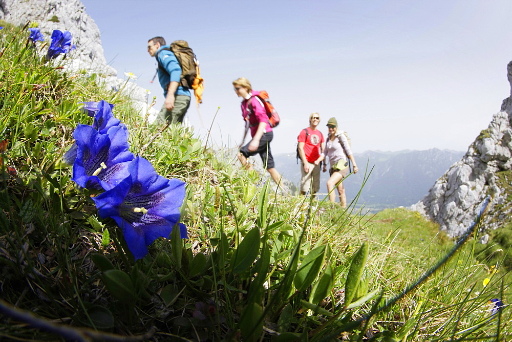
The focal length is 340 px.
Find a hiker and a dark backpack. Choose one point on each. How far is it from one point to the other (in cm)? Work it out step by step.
Hiker: at (256, 129), depth: about 435.6 cm
Dark backpack: at (183, 61), depth: about 410.2 cm
Difference in the image plane: about 117.2 cm
Depth difference = 435.6 - 410.2 = 25.4 cm
Distance = sqrt(difference in the image plane^2 + depth difference^2) = sqrt(117.2^2 + 25.4^2) = 119.9 cm
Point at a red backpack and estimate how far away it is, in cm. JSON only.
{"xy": [268, 107], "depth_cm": 439.6}
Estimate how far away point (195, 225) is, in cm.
176.8
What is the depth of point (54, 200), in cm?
152.5
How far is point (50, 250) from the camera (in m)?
1.50
